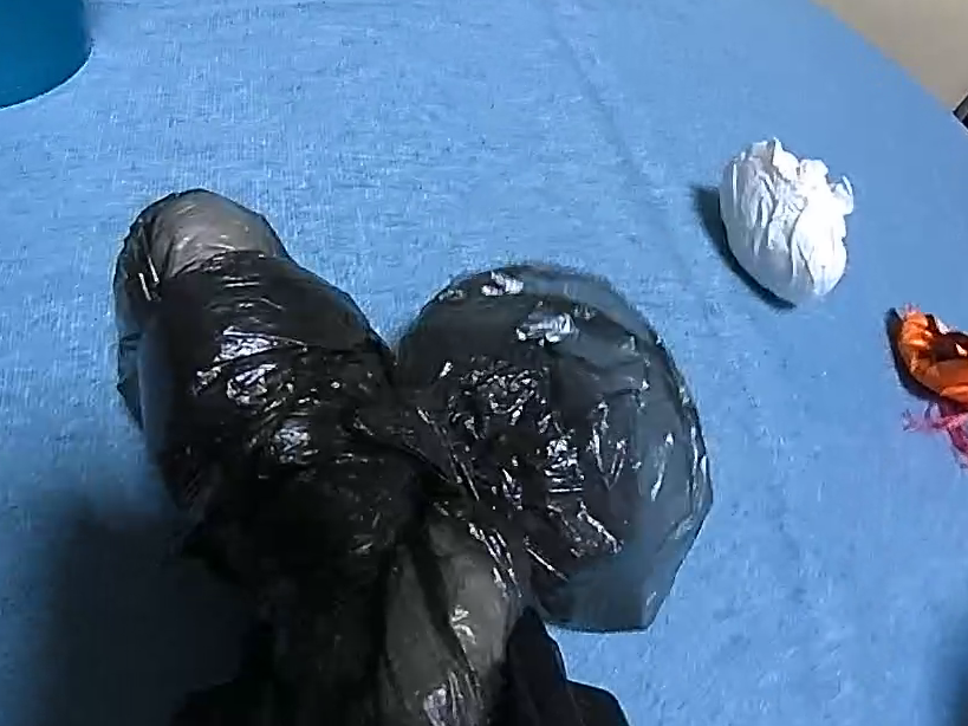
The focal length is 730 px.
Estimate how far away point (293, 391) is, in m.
0.10
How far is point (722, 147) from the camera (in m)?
0.20
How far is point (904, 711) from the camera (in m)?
0.12
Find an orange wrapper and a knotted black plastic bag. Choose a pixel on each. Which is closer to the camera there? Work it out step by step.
Orange wrapper: at (946, 360), depth ~ 16.4 cm
Knotted black plastic bag: at (558, 396), depth ~ 10.5 cm
Depths: 10.5 < 16.4
Closer to the camera: knotted black plastic bag
